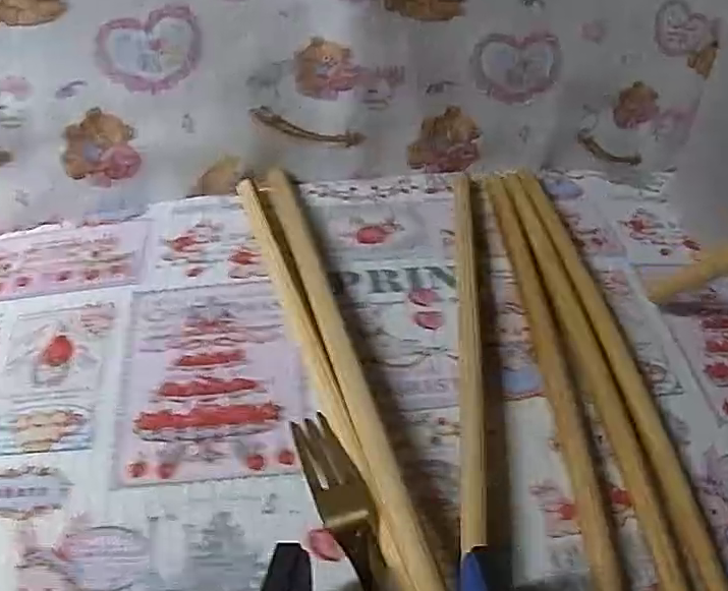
Looking at pixel (567, 80) and the gold fork near (337, 481), the camera sits closer to the gold fork near (337, 481).
Of the pair pixel (606, 364) and pixel (382, 538), the one farther out is pixel (606, 364).
Seen from the camera, pixel (523, 564) lies at a depth of 13.5 centimeters.
The segment joining pixel (483, 217) and the gold fork near (337, 481) has a length of 12.4 centimeters.
Pixel (483, 217) lies at roughly 23.0 centimeters from the camera.
The camera is separated from pixel (19, 287) by 19.8 centimeters.
